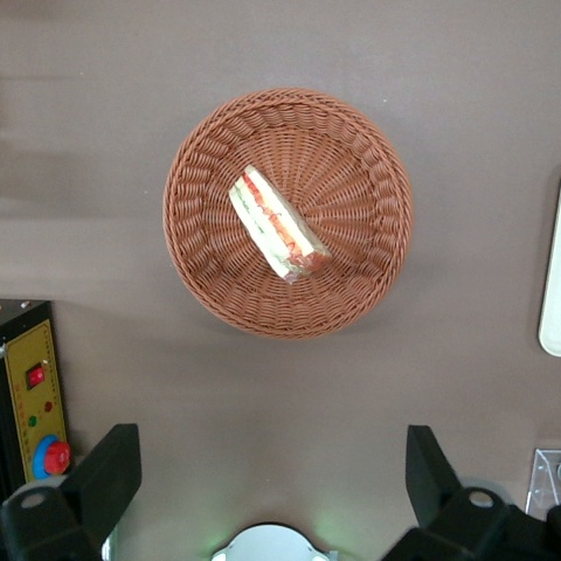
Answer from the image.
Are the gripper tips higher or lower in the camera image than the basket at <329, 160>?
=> lower
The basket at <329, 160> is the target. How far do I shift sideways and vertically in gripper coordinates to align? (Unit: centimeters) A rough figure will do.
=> right: 4 and up: 14
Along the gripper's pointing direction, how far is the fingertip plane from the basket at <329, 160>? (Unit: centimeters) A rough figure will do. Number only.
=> 42
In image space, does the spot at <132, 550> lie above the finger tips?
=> no
